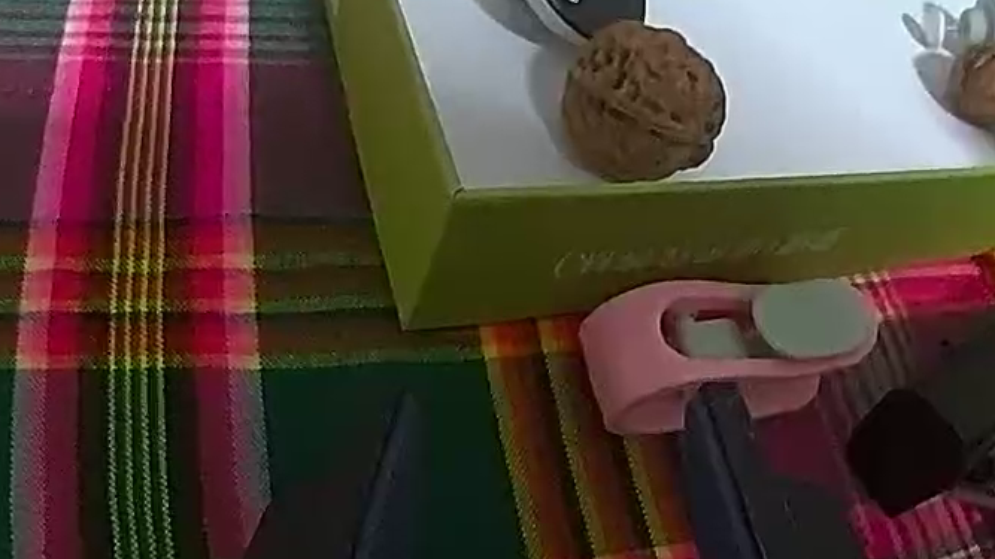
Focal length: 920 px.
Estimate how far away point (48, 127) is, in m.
0.149
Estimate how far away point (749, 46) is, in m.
0.228
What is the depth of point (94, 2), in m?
0.171
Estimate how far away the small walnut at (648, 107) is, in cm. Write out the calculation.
True span ≈ 3.0 cm
Opposite edges: (566, 88), (723, 125)
Apparent span = sqrt((723 - 566)^2 + (125 - 88)^2) = 161 px
Depth = focal length * true span / apparent span = 920 * 3.0 / 161 = 17.1 cm
